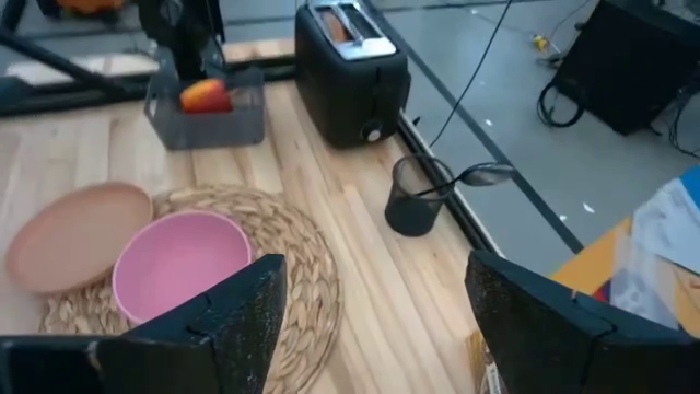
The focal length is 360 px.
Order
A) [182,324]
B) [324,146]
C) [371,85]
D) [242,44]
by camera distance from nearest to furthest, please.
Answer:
[182,324]
[371,85]
[324,146]
[242,44]

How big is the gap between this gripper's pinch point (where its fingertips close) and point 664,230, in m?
0.224

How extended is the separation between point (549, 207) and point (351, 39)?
1.543 meters

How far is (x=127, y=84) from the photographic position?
0.711 meters

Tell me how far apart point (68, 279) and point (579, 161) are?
7.402 feet

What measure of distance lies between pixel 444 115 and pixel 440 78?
1.336ft

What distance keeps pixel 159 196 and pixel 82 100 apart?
306 mm

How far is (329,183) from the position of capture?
0.621m

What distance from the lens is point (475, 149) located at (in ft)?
6.424

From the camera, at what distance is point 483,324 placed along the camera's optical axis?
0.097 meters

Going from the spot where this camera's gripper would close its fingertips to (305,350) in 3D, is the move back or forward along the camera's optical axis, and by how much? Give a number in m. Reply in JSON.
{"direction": "forward", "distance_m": 0.326}

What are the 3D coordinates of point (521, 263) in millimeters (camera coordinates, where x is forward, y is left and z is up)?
(1518, -748, -270)

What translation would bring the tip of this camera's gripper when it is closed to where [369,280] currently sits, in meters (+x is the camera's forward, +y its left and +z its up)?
(0.402, -0.022, -0.097)

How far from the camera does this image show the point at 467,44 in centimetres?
273.3

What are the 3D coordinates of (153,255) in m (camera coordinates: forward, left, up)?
(0.443, 0.242, -0.069)

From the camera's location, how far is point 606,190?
6.024 ft

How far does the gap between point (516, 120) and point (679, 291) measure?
86.20 inches

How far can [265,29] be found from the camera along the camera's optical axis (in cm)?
258.0

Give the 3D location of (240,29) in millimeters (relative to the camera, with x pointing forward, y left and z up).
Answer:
(2546, 769, 1233)

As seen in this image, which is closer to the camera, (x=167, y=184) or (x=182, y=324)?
(x=182, y=324)

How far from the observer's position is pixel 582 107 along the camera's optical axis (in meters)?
2.043

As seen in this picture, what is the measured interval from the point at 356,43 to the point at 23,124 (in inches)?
24.35

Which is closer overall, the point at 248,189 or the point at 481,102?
the point at 248,189

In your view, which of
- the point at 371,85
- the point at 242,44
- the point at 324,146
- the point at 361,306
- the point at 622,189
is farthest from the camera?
the point at 622,189

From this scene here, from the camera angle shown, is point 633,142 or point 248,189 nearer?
point 248,189

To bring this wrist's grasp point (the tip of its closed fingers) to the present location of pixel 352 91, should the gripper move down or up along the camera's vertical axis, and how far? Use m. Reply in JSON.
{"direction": "up", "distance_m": 0.191}

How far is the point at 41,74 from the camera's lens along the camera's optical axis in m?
0.712
